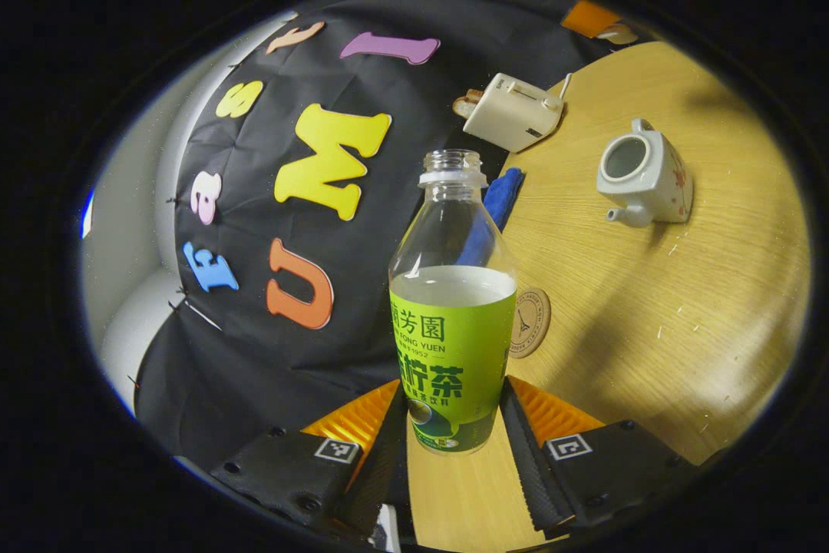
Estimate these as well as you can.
1. The bottle is fixed in place. Closer to the camera or farther from it: which way does the round cork coaster located at x=530, y=323 have to go to reach it?
A: farther
B: closer
B
2. Is the bottle thinner than 2 centimeters across?
A: Yes
B: No
B
